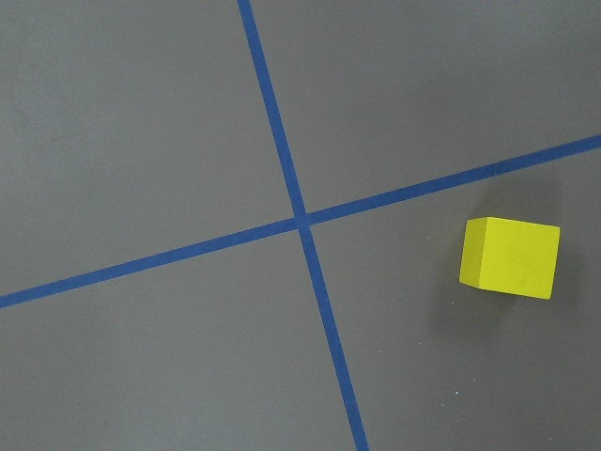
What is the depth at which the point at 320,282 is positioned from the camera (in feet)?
1.18

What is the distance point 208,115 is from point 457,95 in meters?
0.20

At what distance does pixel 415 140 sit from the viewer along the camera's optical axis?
35.5 centimetres

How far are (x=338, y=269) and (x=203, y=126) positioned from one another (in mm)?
165

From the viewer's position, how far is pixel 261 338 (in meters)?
0.36

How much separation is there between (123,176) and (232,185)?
0.311 ft

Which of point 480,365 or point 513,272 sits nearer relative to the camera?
point 513,272

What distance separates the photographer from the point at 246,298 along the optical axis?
14.33 inches

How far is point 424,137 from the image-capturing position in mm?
354

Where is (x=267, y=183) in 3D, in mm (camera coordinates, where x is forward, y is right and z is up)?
(363, -28, 36)

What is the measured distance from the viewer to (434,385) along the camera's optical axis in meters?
0.35

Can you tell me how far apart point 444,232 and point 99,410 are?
1.074 ft

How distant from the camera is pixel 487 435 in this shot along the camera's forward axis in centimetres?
34.9

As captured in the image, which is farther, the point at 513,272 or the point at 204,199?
the point at 204,199

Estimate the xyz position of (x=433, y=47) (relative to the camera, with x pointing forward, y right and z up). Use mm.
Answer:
(355, 108, 147)

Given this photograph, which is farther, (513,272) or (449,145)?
(449,145)

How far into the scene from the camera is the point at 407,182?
35.5 centimetres

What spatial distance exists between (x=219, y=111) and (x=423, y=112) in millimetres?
168

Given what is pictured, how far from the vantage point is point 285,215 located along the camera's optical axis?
14.25 inches

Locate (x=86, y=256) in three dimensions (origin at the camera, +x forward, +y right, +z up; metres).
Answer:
(0.374, -0.183, -0.025)

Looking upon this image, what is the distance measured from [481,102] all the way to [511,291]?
0.15 m
